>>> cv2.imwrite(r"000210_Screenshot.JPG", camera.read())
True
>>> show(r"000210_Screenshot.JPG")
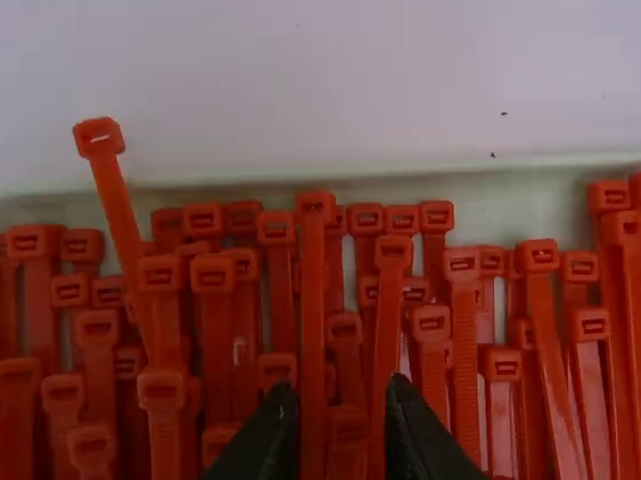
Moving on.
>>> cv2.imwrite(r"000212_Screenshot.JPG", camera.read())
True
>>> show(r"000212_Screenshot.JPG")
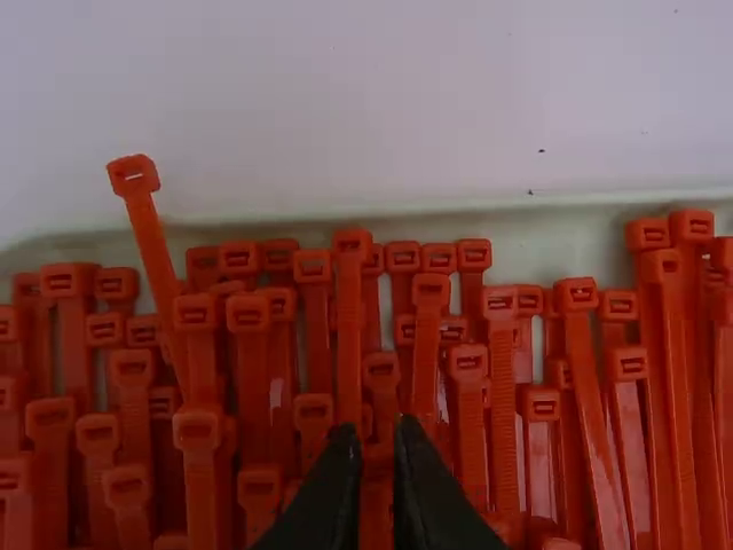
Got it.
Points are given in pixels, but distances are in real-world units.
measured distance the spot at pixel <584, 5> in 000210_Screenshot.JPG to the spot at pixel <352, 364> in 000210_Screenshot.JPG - 12.8 centimetres
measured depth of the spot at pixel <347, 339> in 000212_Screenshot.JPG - 10.8 centimetres
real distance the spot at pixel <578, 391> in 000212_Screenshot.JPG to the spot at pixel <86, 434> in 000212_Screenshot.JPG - 11.7 centimetres
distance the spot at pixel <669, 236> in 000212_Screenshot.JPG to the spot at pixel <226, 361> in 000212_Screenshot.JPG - 11.4 centimetres
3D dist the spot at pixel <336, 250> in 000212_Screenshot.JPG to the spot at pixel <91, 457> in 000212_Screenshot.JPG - 7.4 centimetres
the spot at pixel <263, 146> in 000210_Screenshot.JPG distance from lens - 12.5 centimetres
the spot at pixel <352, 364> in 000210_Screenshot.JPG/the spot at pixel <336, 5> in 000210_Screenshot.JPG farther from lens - the spot at pixel <336, 5> in 000210_Screenshot.JPG
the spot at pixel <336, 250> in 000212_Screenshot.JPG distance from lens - 11.0 centimetres
